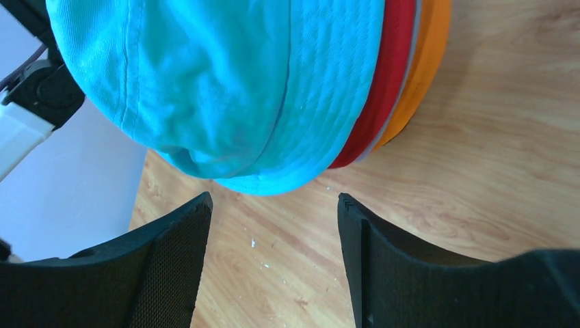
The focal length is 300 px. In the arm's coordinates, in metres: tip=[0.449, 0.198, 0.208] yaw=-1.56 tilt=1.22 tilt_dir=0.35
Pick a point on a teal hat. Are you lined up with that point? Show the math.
Teal hat: at (226, 88)
Going straight down, the gripper lands at: (413, 213)
Offset right in the picture ≈ -0.011 m
Offset up in the picture ≈ 0.057 m
Picture right, in the arm's axes = (cos(yaw), sin(yaw)) = (cos(-1.56), sin(-1.56)) = (0.011, -1.000)
Picture up, in the arm's axes = (-sin(yaw), cos(yaw)) = (1.000, 0.011)
Move = offset right × picture right + offset up × picture up = -0.011 × (0.011, -1.000) + 0.057 × (1.000, 0.011) = (0.057, 0.012) m
Target = tip + move = (0.449, 0.198) + (0.057, 0.012) = (0.506, 0.210) m
Distance to move = √(0.057² + 0.012²) = 0.058 m
Lined up (within 0.02 m)? 0.058 ≥ 0.02, so no
